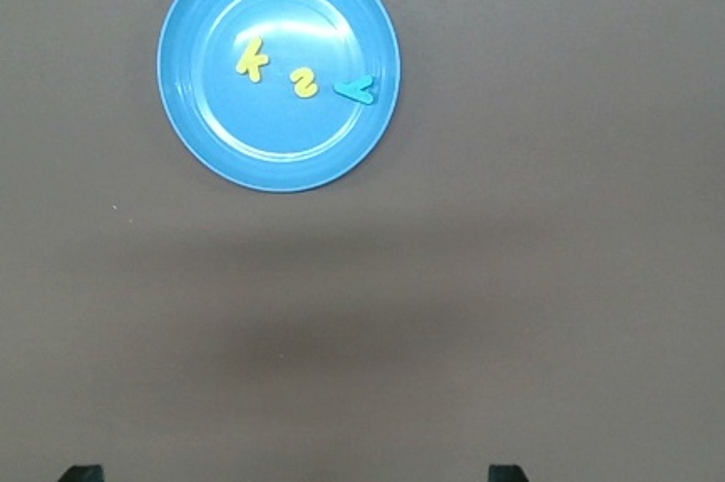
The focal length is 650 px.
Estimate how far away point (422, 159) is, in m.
0.570
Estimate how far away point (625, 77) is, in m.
0.555
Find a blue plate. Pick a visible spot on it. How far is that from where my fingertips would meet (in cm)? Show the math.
Where the fingertips would meet: pixel (299, 478), depth ≈ 16.4 cm
Blue plate: pixel (203, 126), depth ≈ 55.2 cm
Forward = object depth − fingertip depth = 55.2 − 16.4 = 38.8 cm
Right of the fingertips ≈ -10.6 cm
Down from the fingertips ≈ -15.3 cm
Total distance = √(forward² + right² + down²) = √(38.8² + (-10.6)² + (-15.3)²) = 43.0 cm
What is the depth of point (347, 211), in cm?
57.9
